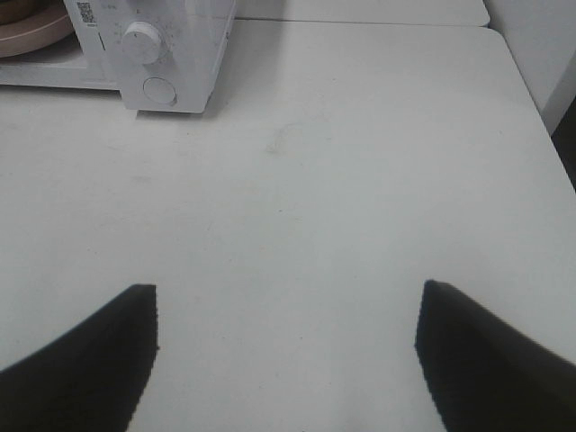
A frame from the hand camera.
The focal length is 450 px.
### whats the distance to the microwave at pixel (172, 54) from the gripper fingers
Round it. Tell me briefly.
approx 0.40 meters

